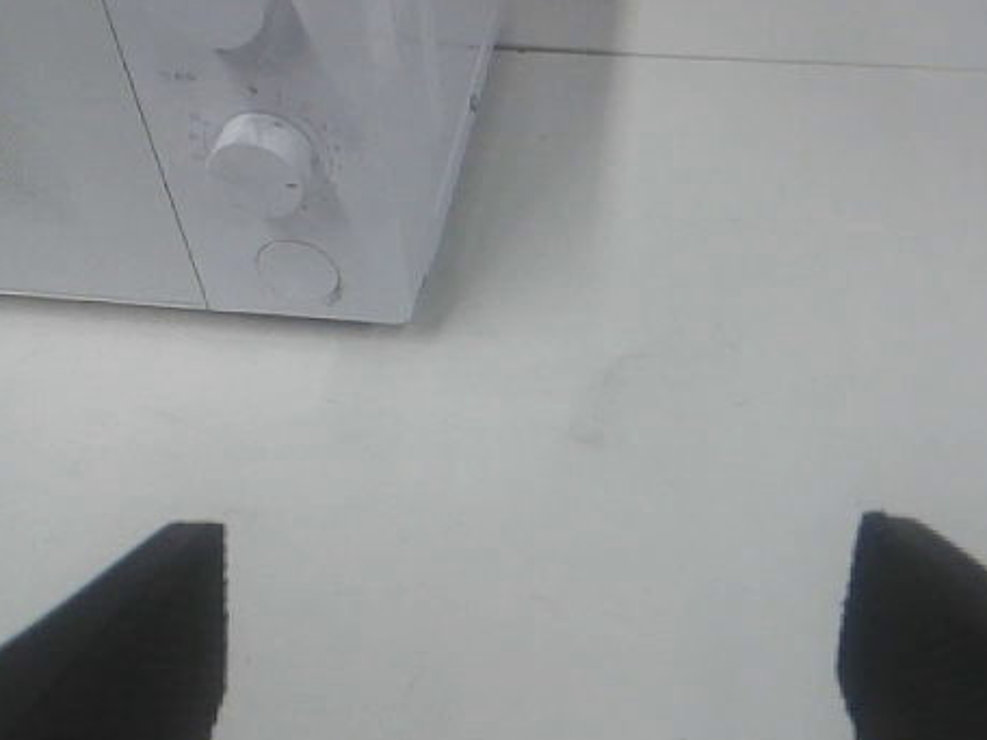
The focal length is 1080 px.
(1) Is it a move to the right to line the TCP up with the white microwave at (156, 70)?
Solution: no
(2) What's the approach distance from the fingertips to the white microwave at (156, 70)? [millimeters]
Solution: 294 millimeters
